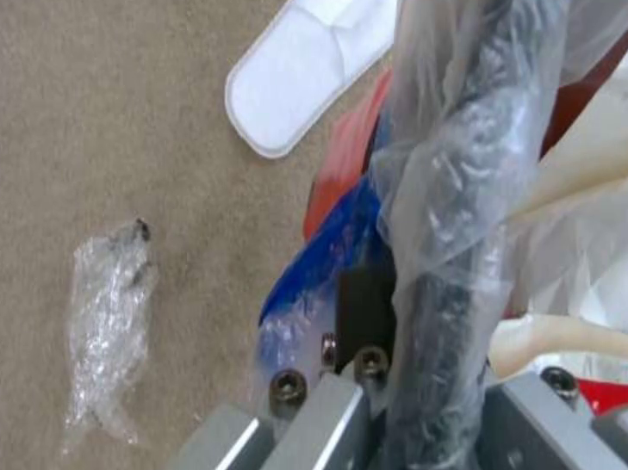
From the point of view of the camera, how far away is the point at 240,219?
0.450 m

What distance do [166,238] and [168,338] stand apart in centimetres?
7.3

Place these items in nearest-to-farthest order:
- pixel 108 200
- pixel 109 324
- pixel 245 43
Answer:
pixel 109 324
pixel 108 200
pixel 245 43

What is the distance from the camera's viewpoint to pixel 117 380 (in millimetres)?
350

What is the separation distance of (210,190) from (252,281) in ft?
0.268

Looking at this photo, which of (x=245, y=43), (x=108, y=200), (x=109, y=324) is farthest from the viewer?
(x=245, y=43)

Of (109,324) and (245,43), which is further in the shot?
(245,43)

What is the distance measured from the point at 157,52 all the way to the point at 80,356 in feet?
0.754

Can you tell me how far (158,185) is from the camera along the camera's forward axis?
1.399ft

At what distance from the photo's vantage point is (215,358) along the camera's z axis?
43.0 centimetres

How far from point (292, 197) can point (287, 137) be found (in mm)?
50

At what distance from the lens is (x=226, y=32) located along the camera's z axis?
46.3cm

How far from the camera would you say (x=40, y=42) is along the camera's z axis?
1.332 ft

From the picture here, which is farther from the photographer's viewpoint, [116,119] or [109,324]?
[116,119]

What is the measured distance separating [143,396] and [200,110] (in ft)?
0.714

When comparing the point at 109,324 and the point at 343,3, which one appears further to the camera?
the point at 343,3

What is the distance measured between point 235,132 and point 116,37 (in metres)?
0.127

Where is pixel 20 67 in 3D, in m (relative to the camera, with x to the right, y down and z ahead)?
(-0.258, -0.111, 0.399)

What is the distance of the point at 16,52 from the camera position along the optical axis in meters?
0.399

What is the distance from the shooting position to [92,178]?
408mm

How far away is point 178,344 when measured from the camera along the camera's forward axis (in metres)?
0.419

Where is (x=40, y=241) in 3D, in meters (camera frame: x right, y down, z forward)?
(-0.239, 0.005, 0.390)

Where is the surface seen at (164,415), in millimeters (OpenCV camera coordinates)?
(-141, 129, 409)
